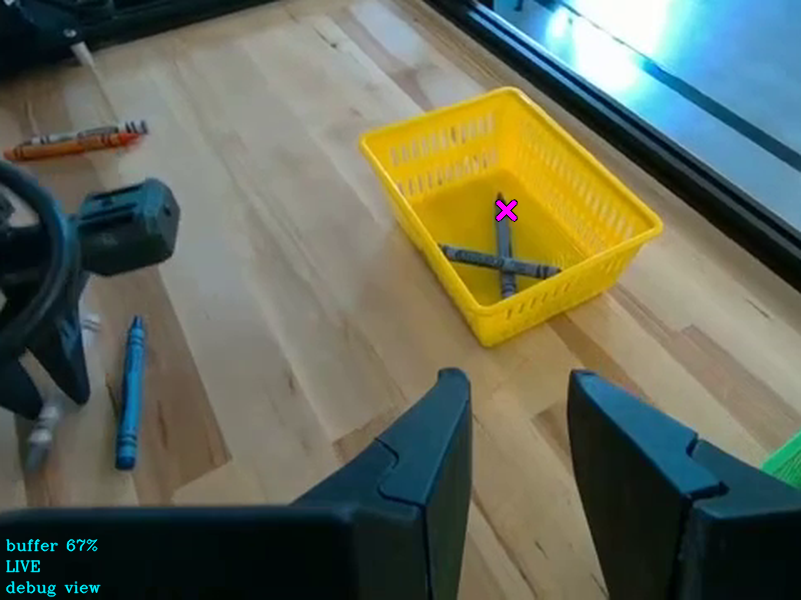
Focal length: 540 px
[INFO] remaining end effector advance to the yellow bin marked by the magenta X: 0.261 m
